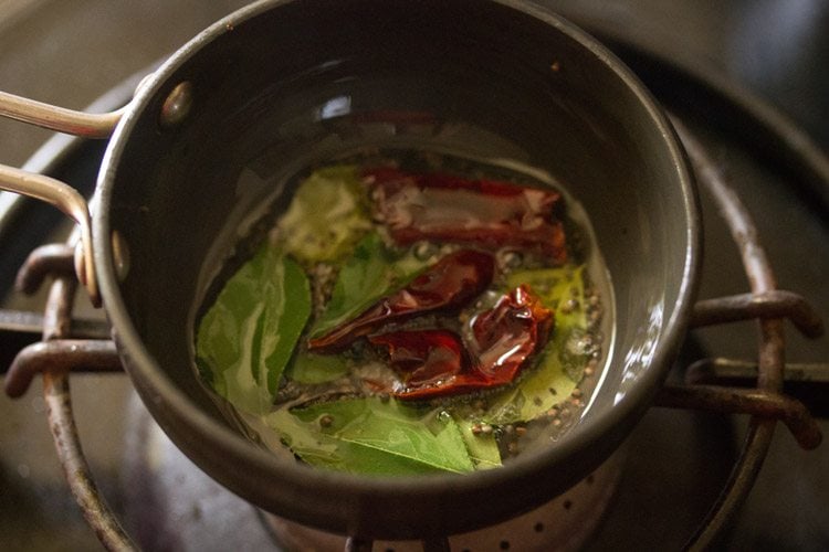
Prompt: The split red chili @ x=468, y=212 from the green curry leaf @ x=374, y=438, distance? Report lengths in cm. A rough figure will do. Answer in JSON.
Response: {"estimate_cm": 6}

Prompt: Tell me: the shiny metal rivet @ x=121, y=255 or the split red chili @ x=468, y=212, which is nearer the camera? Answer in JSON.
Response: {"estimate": "shiny metal rivet"}

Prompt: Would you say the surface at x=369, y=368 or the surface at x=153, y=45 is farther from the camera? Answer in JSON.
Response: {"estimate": "surface at x=153, y=45"}

